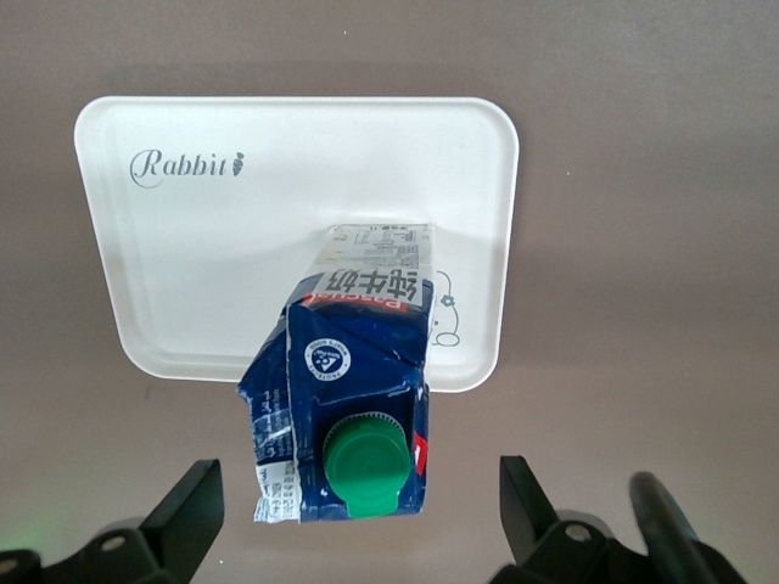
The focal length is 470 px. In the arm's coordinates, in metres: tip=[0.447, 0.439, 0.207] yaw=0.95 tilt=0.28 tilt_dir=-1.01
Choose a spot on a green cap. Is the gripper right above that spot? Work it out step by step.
Green cap: pixel (366, 450)
Where the gripper would land: (361, 465)
Error right in the image ≈ 0.003 m
Error up in the image ≈ 0.007 m
Image right, in the arm's axes = (cos(yaw), sin(yaw)) = (cos(0.95), sin(0.95)) = (0.582, 0.813)
Image up, in the arm's axes = (-sin(yaw), cos(yaw)) = (-0.813, 0.582)
Move = error right * image right + error up * image up = 0.003 * (0.582, 0.813) + 0.007 * (-0.813, 0.582) = (-0.004, 0.007) m
Target = tip + move = (0.447, 0.439) + (-0.004, 0.007) = (0.443, 0.446) m
Length of the move = sqrt((-0.004)^2 + 0.007^2) = 0.008 m
Lined up (within 0.02 m)? 0.008 < 0.02, so yes
